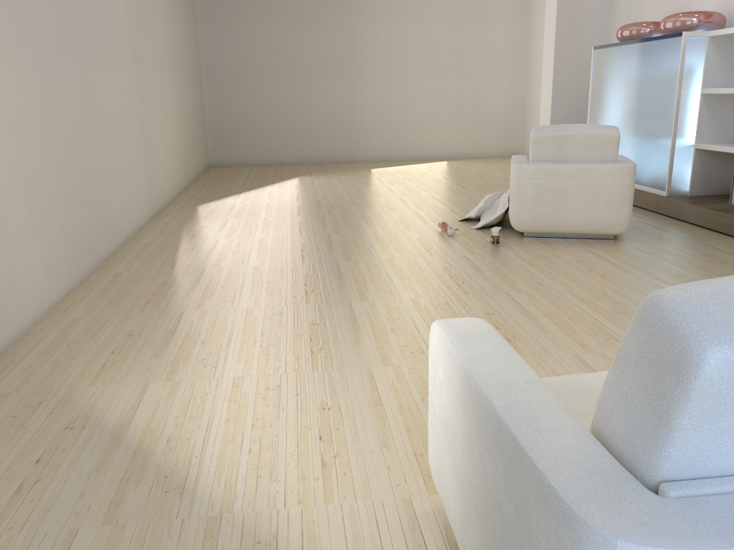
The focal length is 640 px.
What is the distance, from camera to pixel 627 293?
356 cm

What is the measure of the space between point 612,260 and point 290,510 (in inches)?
126

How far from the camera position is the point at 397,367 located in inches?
105

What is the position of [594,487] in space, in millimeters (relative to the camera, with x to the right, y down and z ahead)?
(312, 291, 871)

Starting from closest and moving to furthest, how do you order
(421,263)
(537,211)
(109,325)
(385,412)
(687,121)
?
(385,412)
(109,325)
(421,263)
(537,211)
(687,121)

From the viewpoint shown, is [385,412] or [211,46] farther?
[211,46]

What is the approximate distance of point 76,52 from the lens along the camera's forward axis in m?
4.14

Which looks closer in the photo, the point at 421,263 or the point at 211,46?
the point at 421,263

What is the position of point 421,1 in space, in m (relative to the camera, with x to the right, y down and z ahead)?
(0.89, -4.46, 10.36)

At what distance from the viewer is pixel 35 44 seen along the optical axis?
3.47 m

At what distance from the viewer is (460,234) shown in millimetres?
5129

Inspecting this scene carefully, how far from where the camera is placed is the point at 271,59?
33.9 ft

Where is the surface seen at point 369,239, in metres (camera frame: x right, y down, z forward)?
(0.02, -0.28, 5.02)

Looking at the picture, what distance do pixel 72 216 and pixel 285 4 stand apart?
740 cm

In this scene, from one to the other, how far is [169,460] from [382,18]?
9.65m

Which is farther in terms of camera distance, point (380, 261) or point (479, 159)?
point (479, 159)

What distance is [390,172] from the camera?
927cm

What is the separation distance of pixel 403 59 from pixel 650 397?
1040 cm

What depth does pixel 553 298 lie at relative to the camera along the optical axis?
3.49m

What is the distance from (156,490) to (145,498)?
42 mm

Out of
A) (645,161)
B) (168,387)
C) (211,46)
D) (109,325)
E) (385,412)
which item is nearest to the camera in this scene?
(385,412)

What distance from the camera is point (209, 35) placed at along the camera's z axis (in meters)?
10.1

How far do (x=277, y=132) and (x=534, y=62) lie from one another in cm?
438
